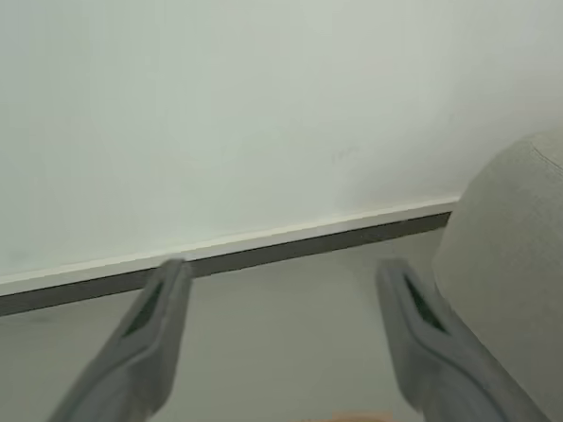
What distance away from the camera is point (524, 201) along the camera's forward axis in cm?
48.9

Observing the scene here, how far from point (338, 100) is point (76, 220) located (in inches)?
15.88

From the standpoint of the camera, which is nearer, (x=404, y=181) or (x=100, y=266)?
(x=100, y=266)

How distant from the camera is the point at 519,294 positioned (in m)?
0.49

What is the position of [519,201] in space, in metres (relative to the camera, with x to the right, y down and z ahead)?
(0.253, -0.010, 0.495)

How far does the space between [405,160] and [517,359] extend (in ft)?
1.25

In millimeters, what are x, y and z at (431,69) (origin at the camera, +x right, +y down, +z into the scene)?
(224, -210, 702)

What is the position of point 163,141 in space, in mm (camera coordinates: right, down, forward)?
(-154, -91, 607)

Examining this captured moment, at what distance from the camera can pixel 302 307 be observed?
723 mm

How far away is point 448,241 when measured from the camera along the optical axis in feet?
1.97

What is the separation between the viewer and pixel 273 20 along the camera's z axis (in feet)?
1.88

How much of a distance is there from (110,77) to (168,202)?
19.3 centimetres

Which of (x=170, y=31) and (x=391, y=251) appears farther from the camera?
(x=391, y=251)

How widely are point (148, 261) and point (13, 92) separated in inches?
11.54

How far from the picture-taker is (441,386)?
0.07 m

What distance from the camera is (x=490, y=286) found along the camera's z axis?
0.53 m

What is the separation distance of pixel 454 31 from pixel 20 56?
22.35 inches

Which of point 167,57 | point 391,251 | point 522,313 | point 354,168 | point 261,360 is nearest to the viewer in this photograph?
point 522,313

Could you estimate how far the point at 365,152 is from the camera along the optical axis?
0.75 m

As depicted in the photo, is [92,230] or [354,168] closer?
[92,230]

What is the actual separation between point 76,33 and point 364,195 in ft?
1.64

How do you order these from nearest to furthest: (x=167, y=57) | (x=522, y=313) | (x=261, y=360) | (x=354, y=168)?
(x=522, y=313), (x=167, y=57), (x=261, y=360), (x=354, y=168)

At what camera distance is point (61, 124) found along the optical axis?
21.51 inches
